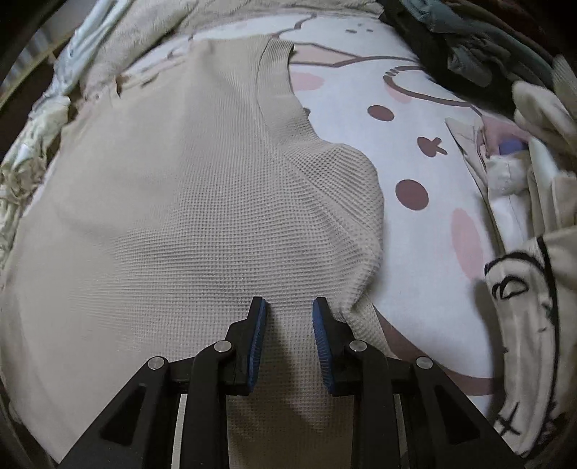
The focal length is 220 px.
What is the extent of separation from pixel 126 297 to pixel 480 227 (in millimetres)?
222

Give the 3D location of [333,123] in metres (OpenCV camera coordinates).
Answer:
(0.028, -0.084, 0.131)

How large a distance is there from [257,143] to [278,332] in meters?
0.11

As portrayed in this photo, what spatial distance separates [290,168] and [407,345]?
11.0 cm

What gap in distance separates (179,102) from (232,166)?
0.12 metres

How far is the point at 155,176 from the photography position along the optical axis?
0.14 metres

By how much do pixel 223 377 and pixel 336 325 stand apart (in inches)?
1.88

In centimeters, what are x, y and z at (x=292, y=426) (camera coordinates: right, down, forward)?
(0.1, 8.7, 8.3)

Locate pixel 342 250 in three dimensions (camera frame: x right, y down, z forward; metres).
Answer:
(0.024, 0.001, 0.101)

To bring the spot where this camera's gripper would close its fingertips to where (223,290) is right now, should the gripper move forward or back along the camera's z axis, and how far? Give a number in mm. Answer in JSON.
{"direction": "back", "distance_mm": 22}

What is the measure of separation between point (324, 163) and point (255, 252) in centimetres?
6.0

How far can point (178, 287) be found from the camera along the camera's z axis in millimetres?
109

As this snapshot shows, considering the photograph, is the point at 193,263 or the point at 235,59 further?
the point at 235,59

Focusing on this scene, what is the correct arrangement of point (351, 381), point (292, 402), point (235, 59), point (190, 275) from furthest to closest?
point (235, 59) > point (190, 275) > point (292, 402) > point (351, 381)

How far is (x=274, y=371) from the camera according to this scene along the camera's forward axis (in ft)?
0.31

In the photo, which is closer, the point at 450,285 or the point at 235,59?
the point at 450,285

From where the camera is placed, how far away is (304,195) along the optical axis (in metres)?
0.11

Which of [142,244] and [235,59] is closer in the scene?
[142,244]

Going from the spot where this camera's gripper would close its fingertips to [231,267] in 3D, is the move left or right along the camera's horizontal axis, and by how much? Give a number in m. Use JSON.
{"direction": "left", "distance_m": 0.031}

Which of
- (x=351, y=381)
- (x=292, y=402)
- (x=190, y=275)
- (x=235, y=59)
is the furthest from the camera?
(x=235, y=59)

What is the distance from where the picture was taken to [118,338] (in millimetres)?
103

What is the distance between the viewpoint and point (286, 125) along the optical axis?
0.442 feet

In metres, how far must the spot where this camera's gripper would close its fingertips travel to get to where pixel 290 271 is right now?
0.03

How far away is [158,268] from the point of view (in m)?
0.11

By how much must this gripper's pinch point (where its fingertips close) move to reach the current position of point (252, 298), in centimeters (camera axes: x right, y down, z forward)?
(-2.0, -1.3, -2.6)

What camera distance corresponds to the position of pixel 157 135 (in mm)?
151

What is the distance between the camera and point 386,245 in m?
0.10
